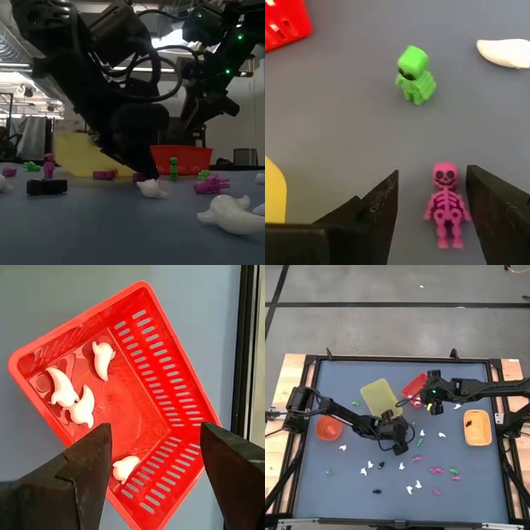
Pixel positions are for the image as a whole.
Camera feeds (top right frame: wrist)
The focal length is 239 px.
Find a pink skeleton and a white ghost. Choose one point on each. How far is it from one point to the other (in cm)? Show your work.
Pink skeleton: at (446, 204), depth ≈ 9.8 cm
White ghost: at (505, 53), depth ≈ 12.3 cm
Gap in the image plane ≈ 7.9 cm
Depth gap = 12.3 - 9.8 = 2.5 cm
Straight-line distance = sqrt(gap in the image plane^2 + depth gap^2) = sqrt(7.9^2 + 2.5^2) = 8.3 cm
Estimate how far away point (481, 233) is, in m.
0.086
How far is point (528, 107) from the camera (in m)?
0.121
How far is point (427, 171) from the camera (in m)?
0.115
